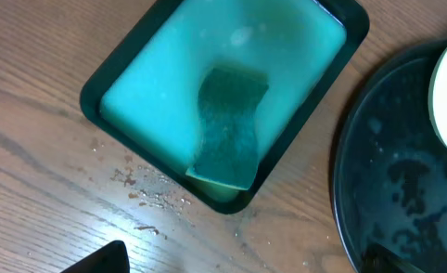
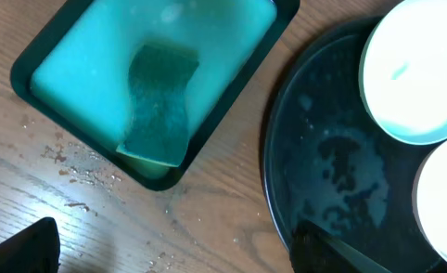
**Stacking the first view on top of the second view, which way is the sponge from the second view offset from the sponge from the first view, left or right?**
left

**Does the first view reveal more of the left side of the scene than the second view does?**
yes

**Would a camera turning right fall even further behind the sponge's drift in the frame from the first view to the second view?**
yes

